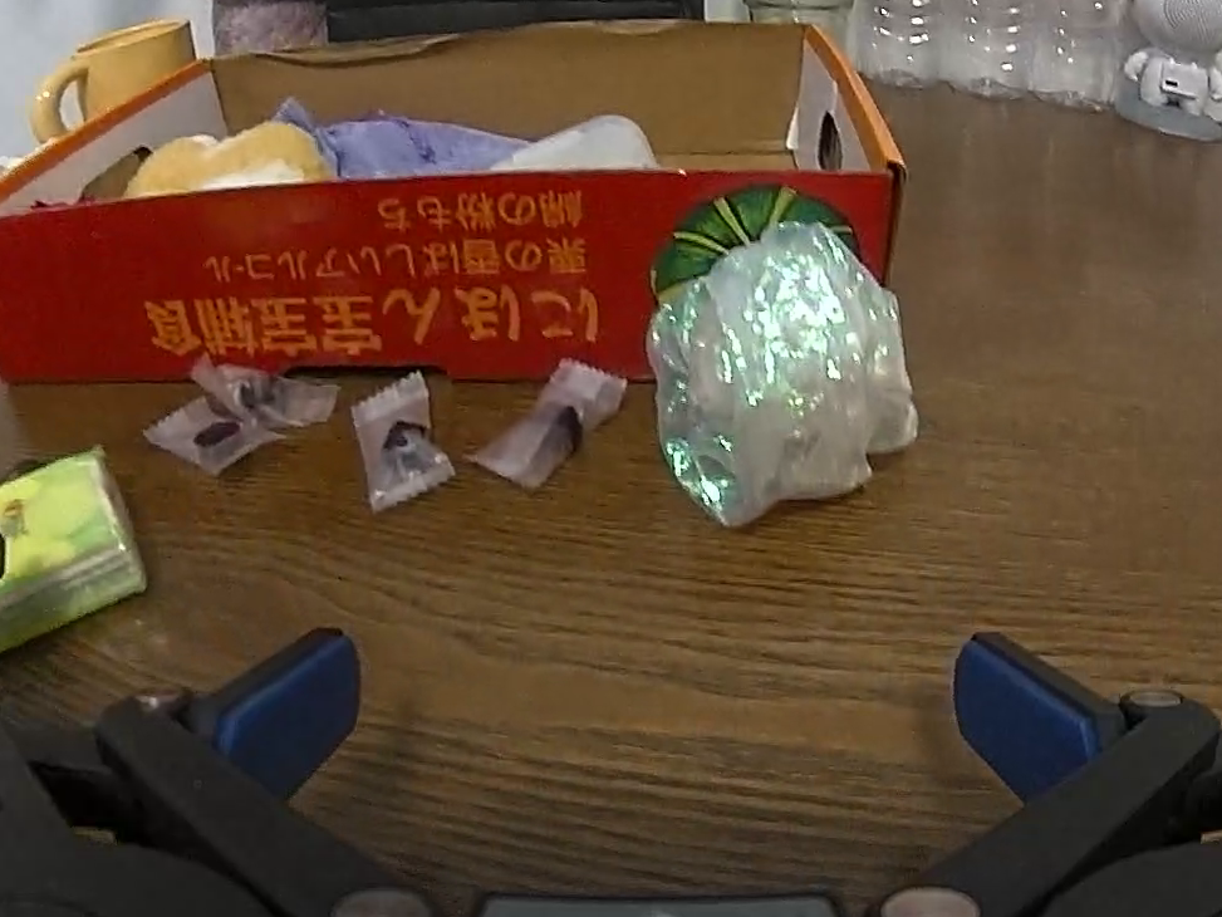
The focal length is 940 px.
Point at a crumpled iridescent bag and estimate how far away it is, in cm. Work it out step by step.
Position in the image: (776, 374)
Edges: (741, 247), (816, 497)
Size in pixels = √((816 - 741)² + (497 - 247)²) = 261 px
Real size ≈ 6.3 cm
Depth = focal length · real size / size in pixels = 940 · 6.3 / 261 = 22.7 cm
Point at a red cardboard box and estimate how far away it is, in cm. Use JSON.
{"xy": [308, 297], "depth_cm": 27.5}
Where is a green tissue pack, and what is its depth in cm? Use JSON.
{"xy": [42, 562], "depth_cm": 19.3}
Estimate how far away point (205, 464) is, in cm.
25.6
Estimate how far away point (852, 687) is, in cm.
19.2
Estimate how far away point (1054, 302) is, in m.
0.343
